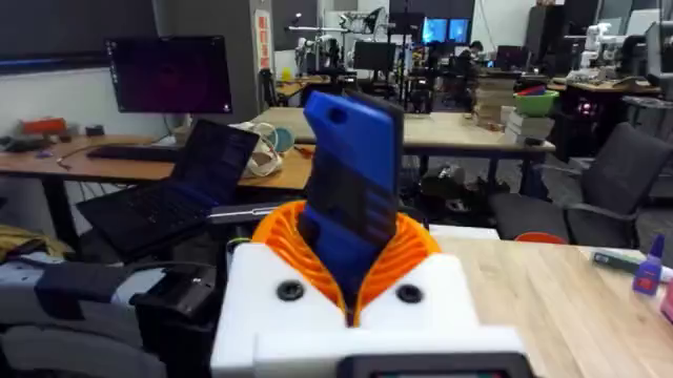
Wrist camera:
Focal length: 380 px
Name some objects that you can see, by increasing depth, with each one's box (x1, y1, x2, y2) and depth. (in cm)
1. purple glue bottle: [633, 234, 665, 296], 69.9 cm
2. black laptop: [77, 120, 259, 260], 87.0 cm
3. black keyboard: [127, 186, 208, 229], 92.7 cm
4. white headphones: [230, 122, 283, 177], 142.3 cm
5. black office chair: [490, 123, 673, 248], 151.2 cm
6. black keyboard: [87, 146, 182, 163], 157.3 cm
7. black computer monitor: [106, 36, 232, 113], 166.0 cm
8. orange box: [21, 118, 66, 134], 172.4 cm
9. green plastic basket: [514, 90, 559, 117], 188.6 cm
10. black office chair: [260, 68, 288, 107], 295.9 cm
11. black computer monitor: [353, 41, 396, 71], 417.5 cm
12. black computer monitor: [495, 45, 528, 70], 514.7 cm
13. black computer monitor: [447, 19, 470, 45], 537.3 cm
14. black computer monitor: [423, 18, 449, 44], 544.3 cm

